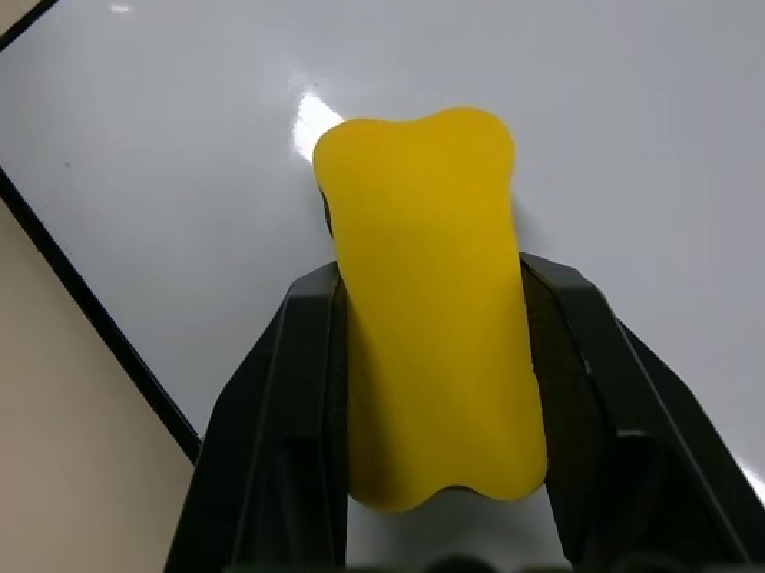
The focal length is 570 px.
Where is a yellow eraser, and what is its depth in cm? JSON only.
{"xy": [443, 386], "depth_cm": 8.2}
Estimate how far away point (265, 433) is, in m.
0.061
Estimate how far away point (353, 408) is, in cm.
8.4
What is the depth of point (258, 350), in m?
0.073
